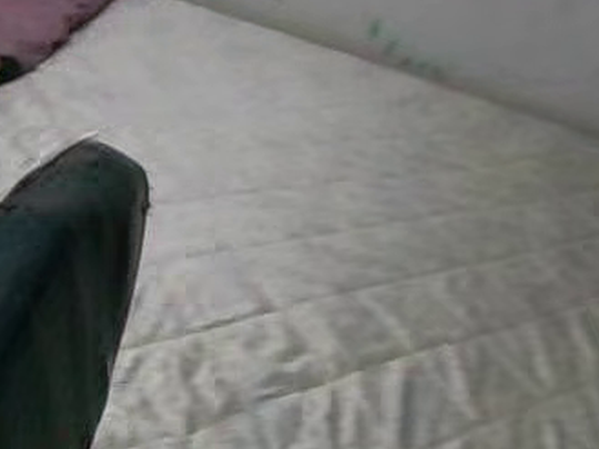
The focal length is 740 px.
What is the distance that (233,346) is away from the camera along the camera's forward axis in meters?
0.71

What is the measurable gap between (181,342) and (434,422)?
241mm

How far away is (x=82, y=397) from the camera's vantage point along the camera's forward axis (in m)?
0.08

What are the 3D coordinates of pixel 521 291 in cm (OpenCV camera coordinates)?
(26.7, 7.9, 89.3)

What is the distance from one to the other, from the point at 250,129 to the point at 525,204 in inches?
16.10

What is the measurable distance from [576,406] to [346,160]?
444mm

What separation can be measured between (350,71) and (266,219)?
19.89 inches

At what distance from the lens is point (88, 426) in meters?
0.09

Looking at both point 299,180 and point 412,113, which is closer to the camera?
point 299,180

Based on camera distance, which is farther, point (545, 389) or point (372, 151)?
point (372, 151)

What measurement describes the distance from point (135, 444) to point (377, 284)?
33.1 cm

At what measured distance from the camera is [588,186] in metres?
1.17

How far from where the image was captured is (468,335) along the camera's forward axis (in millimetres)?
805

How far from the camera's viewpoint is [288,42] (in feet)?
4.36

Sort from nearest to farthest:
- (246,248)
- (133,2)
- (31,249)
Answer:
(31,249), (246,248), (133,2)

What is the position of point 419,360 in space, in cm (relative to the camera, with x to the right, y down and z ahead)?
(12.1, 13.4, 75.4)

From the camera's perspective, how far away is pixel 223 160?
95.8 centimetres

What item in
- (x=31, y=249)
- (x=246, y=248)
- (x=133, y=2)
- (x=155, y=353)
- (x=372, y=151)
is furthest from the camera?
(x=133, y=2)

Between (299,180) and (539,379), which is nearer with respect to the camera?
(539,379)

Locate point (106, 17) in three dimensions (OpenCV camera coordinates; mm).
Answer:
(-319, -345, 1219)

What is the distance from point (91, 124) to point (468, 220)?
50.6 centimetres

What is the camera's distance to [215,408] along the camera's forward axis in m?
0.65

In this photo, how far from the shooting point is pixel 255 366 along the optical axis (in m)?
0.69
